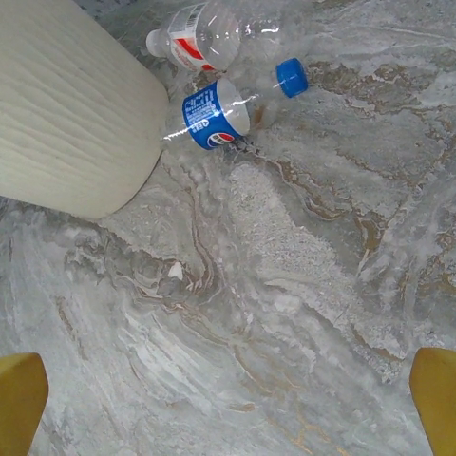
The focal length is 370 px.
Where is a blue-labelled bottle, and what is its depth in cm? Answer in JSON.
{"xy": [229, 109], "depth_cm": 33.8}
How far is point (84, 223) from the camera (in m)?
0.521
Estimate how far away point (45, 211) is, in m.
0.602
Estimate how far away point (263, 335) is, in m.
0.308
